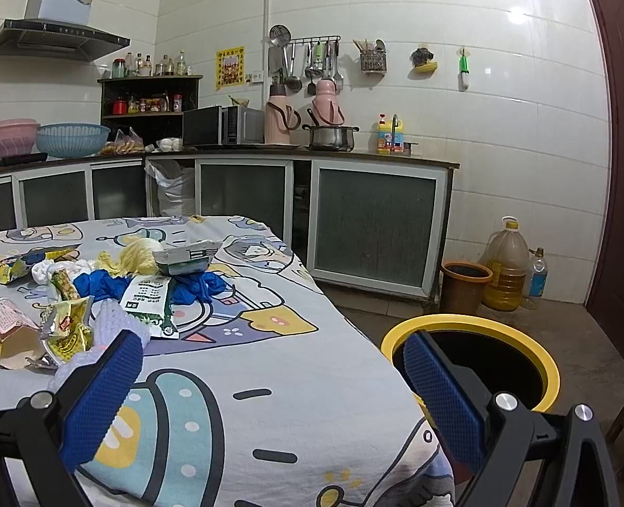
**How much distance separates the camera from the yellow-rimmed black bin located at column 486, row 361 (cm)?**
47.7 cm

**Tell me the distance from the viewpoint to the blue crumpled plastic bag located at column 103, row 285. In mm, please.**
384 mm

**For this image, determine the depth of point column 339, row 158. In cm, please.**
140.7 cm

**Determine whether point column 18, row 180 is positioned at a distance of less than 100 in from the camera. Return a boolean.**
true

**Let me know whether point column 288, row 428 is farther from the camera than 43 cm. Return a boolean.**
false

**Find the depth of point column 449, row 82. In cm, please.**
160.7 cm

